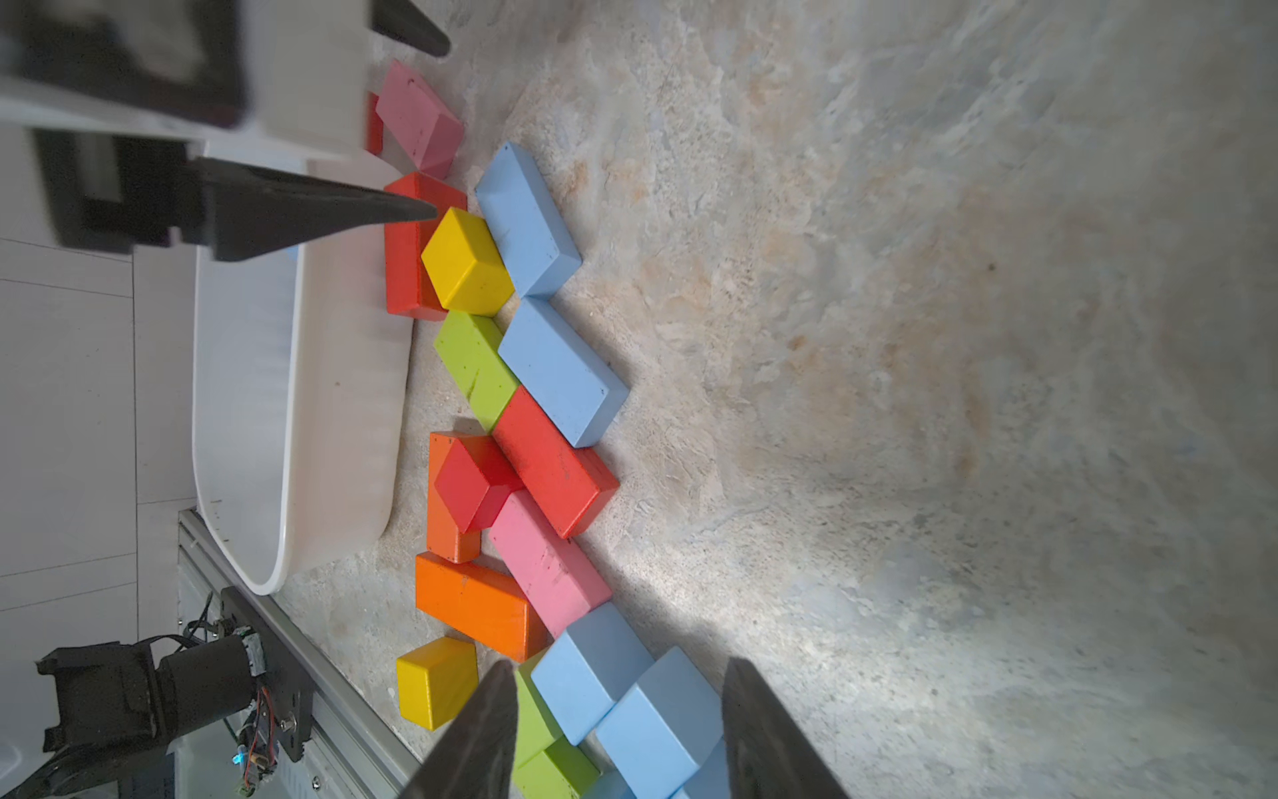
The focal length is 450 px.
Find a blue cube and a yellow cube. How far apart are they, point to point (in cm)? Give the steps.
Blue cube: at (592, 664), depth ≈ 16.4 cm
Yellow cube: at (468, 273), depth ≈ 19.5 cm
Gap in the image plane ≈ 15.4 cm
Depth gap = 19.5 - 16.4 = 3.1 cm
Total distance = √(gap in the image plane² + depth gap²) = √(15.4² + 3.1²) = 15.7 cm
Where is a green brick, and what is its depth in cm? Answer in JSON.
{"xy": [561, 772], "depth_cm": 18.0}
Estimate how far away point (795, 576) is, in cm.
14.9
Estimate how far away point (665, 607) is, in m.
0.18
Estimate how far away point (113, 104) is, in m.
0.08
